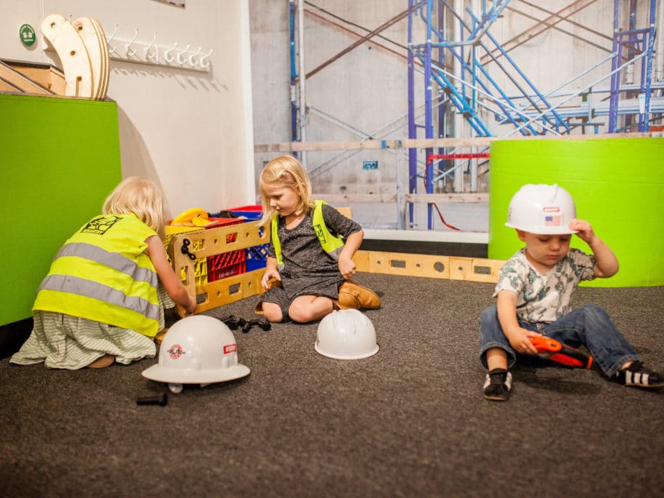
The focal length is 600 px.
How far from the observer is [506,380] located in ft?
6.33

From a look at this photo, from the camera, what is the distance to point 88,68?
264cm

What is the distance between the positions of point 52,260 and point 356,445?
1.60 metres

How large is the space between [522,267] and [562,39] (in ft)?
10.9

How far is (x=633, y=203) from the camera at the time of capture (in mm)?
3326

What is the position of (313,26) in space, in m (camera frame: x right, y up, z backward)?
(-0.17, 2.05, -5.50)

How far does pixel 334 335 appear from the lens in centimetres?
228

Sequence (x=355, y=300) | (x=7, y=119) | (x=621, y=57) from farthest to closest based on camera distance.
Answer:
1. (x=621, y=57)
2. (x=355, y=300)
3. (x=7, y=119)

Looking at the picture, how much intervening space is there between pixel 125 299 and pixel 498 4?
13.1 feet

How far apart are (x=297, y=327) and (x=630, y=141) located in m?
2.08

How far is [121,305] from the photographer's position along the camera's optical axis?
2.30m

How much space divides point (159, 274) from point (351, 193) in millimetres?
3321

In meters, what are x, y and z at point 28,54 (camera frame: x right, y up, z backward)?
(-1.38, 0.89, -2.70)

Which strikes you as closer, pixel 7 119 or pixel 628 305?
pixel 7 119

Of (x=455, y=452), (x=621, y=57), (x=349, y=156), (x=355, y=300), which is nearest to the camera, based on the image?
(x=455, y=452)

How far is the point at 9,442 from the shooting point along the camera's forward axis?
164 centimetres

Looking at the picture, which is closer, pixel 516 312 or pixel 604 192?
pixel 516 312

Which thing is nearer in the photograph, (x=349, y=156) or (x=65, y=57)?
(x=65, y=57)

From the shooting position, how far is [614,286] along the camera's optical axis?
343 centimetres

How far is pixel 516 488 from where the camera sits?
4.51ft

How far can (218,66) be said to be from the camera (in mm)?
4019

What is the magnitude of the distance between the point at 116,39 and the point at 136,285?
1.54 meters

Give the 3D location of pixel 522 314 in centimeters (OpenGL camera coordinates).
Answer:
(68, -24, -215)
